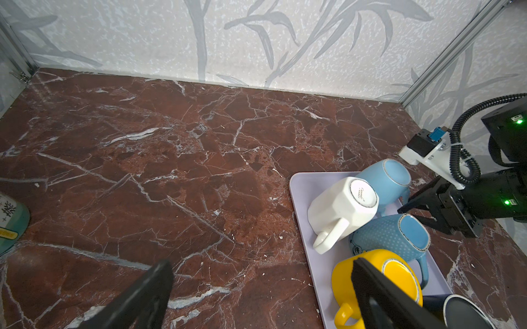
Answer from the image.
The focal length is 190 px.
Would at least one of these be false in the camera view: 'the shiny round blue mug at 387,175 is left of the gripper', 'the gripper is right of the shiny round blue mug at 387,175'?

yes

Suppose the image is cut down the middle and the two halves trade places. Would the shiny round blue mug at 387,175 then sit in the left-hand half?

yes

